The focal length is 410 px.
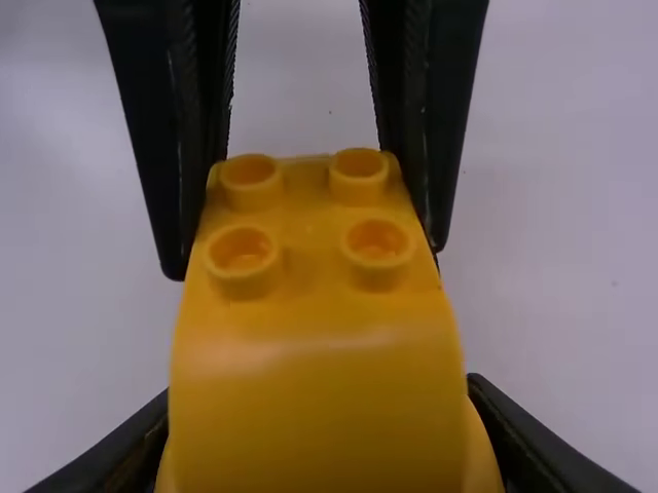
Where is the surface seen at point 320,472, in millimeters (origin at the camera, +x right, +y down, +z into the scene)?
(-1, 30, 54)

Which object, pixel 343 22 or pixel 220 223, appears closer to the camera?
pixel 220 223

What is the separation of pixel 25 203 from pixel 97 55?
0.419 ft

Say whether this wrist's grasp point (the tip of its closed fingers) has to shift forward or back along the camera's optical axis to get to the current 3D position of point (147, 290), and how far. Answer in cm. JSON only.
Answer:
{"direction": "forward", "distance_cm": 3.3}

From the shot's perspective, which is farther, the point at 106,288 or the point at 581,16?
the point at 581,16

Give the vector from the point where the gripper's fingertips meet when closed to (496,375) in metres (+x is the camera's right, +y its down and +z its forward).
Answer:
(0.044, -0.002, 0.012)

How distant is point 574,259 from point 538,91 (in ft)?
0.350

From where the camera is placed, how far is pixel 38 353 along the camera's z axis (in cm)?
11.5

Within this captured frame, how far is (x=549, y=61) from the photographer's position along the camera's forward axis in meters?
0.215

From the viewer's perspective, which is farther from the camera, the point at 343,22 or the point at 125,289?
the point at 343,22

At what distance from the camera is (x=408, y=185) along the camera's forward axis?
0.216 feet

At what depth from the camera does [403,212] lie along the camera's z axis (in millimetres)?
65

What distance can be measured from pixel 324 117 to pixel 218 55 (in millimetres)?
112

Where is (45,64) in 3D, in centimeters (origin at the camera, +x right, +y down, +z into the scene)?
(-16.4, -10.8, 23.1)

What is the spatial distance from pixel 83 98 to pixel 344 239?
0.685ft

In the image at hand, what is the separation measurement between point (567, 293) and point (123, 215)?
155 millimetres

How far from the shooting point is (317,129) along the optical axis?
0.181m

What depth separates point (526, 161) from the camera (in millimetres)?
163

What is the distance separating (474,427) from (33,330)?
0.125 metres

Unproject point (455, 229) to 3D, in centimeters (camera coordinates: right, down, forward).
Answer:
(4.4, -0.8, 14.1)

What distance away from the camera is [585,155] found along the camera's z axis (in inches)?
6.47

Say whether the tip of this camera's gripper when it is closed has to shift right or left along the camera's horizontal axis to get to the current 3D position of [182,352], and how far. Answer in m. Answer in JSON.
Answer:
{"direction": "left", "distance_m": 0.021}

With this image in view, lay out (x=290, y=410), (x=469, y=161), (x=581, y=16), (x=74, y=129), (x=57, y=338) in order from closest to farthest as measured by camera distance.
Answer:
(x=290, y=410) → (x=57, y=338) → (x=469, y=161) → (x=74, y=129) → (x=581, y=16)

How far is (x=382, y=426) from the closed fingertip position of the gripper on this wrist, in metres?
0.043

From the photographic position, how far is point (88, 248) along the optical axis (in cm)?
14.0

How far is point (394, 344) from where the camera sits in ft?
0.177

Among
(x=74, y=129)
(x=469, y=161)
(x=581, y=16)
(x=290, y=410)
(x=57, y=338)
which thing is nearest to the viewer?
(x=290, y=410)
